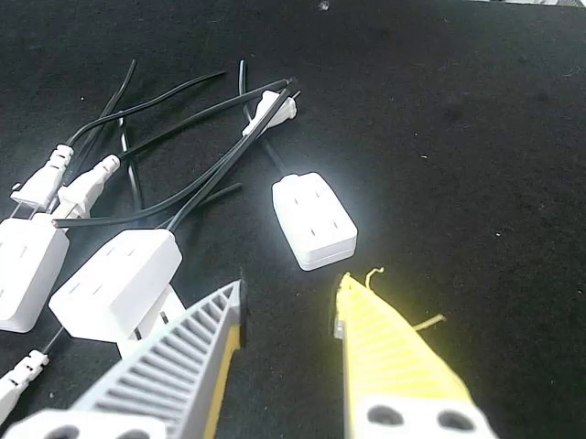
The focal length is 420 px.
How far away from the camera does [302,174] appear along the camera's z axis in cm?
25.3

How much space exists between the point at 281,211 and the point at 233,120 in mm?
95

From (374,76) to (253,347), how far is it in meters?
0.222

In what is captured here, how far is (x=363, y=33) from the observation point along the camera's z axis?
0.349m

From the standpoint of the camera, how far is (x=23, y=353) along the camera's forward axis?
18.7cm

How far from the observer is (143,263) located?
6.78 inches

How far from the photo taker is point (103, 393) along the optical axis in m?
0.076

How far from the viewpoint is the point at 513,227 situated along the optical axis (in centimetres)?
23.2

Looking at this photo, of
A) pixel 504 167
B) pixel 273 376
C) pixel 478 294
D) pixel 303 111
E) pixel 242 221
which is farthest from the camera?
pixel 303 111

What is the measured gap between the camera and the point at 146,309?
0.171 meters

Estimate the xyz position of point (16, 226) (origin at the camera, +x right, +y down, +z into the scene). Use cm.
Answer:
(-13.0, 0.6, 20.4)

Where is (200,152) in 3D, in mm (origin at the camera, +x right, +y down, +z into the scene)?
(-52, -39, 262)

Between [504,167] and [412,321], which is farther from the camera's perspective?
[504,167]

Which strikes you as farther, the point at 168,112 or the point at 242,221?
the point at 168,112

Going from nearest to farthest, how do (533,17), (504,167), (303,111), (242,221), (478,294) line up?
(478,294)
(242,221)
(504,167)
(303,111)
(533,17)

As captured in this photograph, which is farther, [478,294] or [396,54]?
[396,54]

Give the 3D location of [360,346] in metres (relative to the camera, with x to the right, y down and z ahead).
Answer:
(0.019, 0.032, 0.102)

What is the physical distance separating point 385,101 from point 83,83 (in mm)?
218

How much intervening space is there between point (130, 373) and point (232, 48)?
300 millimetres

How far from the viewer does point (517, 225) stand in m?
0.233

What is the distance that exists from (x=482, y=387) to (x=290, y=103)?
0.192m

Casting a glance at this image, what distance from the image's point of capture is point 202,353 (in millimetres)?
88

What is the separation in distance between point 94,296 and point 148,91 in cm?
18.5
